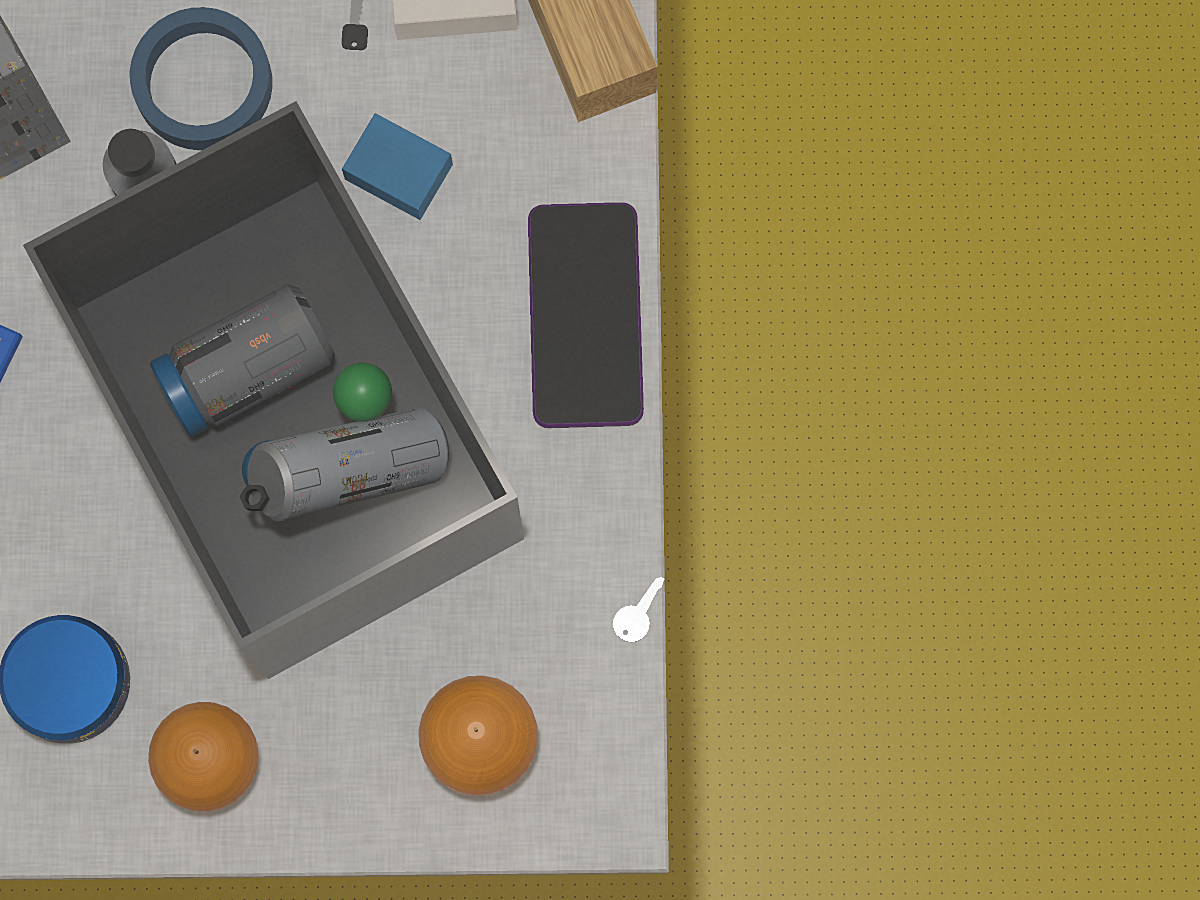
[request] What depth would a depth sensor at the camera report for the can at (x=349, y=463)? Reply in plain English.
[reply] That's 1.97 m.
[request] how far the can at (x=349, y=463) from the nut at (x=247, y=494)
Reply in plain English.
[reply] Looks like 0.07 m.
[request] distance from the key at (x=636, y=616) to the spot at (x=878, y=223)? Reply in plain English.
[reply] It's about 0.99 m.
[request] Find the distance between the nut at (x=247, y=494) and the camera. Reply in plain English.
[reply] Close to 1.96 m.
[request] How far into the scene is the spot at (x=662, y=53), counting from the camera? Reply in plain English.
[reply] I'd say 2.97 m.
